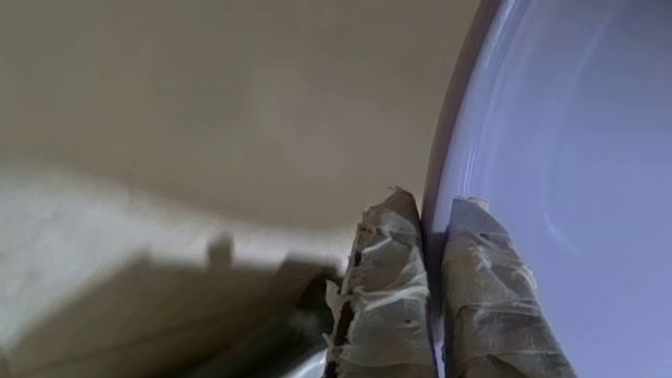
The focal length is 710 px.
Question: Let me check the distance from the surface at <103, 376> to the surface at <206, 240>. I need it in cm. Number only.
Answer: 15.8

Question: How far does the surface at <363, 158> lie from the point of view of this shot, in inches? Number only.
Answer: 28.1

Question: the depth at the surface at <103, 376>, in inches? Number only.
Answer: 25.5

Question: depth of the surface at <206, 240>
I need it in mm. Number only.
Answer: 669

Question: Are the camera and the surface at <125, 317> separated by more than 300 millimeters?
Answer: Yes.

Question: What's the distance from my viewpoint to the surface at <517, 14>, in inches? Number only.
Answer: 5.6

